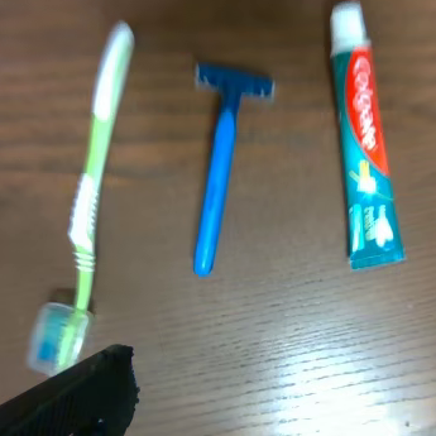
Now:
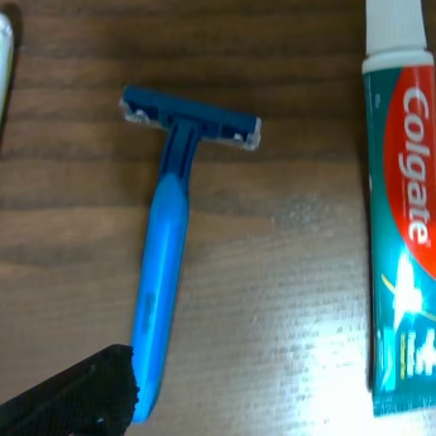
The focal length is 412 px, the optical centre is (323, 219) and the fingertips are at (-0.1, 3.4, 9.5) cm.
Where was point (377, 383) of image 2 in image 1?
[352, 245]
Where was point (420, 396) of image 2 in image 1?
[380, 255]
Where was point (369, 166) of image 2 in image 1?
[338, 106]
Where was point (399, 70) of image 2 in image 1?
[353, 48]
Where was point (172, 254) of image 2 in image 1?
[227, 161]
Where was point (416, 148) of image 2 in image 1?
[365, 90]
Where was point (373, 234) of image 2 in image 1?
[343, 147]
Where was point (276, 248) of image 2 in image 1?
[285, 163]
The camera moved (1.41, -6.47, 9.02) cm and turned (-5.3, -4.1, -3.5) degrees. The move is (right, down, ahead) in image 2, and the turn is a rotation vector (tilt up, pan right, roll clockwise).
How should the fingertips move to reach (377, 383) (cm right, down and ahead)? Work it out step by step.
In image 1: (352, 245)
Lens distortion: small
With the camera's turn undone = (352, 245) rotated by (5.3, 4.1, 3.5) degrees = (381, 210)
Parallax in y = 210 - 383 = -173 px
Pixels from centre = 210 - 219 = -9 px
Depth = (focal length * move down - pixels from centre * move ahead) / parallax = (412 * (-6.47) - (-9) * 9.02) / (-173) = (-2665.64 - (-81.18)) / (-173) = -2584.46 / (-173) = 14.9 cm
Right of the camera = (x - centre x) * depth / focal length = (377 - 323) * 14.9 / 412 = 2.0 cm
Down from the camera = (y - centre y) * depth / focal length = (383 - 219) * 14.9 / 412 = 5.9 cm
Offset = (right, down, depth) - fingertips = (2.0, 5.9, 14.9) - (-0.1, 3.4, 9.5) = (2.1, 2.5, 5.4) cm
Between the fingers? no
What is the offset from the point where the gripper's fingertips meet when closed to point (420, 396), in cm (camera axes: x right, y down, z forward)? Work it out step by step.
In image 1: (380, 255)
Lens distortion: small
With the camera's turn undone = (380, 255) rotated by (5.3, 4.1, 3.5) degrees = (409, 221)
Parallax in y = 221 - 396 = -175 px
Pixels from centre = 221 - 219 = 2 px
Depth = (focal length * move down - pixels from centre * move ahead) / parallax = (412 * (-6.47) - 2 * 9.02) / (-175) = (-2665.64 - 18.04) / (-175) = -2683.68 / (-175) = 15.3 cm
Right of the camera = (x - centre x) * depth / focal length = (420 - 323) * 15.3 / 412 = 3.6 cm
Down from the camera = (y - centre y) * depth / focal length = (396 - 219) * 15.3 / 412 = 6.6 cm
Offset = (right, down, depth) - fingertips = (3.6, 6.6, 15.3) - (-0.1, 3.4, 9.5) = (3.7, 3.2, 5.8) cm
Between the fingers? no
